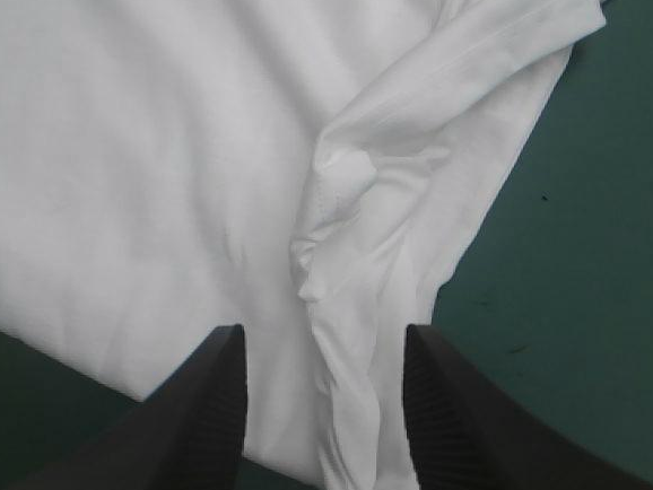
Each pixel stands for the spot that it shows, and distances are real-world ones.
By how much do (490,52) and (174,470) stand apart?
0.23m

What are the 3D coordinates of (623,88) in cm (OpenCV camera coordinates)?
(13.7, -7.3, 26.1)

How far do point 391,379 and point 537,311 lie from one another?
0.230 feet

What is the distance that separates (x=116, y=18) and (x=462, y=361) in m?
0.28

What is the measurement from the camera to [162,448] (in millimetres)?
75

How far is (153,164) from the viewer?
0.920ft

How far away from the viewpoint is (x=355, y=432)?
24.6cm

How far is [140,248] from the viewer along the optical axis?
0.27 m

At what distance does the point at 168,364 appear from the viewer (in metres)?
0.26

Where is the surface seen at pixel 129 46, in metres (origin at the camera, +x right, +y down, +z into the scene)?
(-0.106, -0.106, 0.294)

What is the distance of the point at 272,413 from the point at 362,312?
5.9cm

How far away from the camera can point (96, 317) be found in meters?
0.27

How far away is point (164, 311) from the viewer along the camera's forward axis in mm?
265

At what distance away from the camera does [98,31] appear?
0.30m

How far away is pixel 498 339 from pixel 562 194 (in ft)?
0.23

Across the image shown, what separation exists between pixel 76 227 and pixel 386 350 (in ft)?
0.54

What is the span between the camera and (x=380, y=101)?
0.24 meters

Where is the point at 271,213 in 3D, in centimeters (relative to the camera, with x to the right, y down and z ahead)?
(-2.6, -1.5, 26.8)
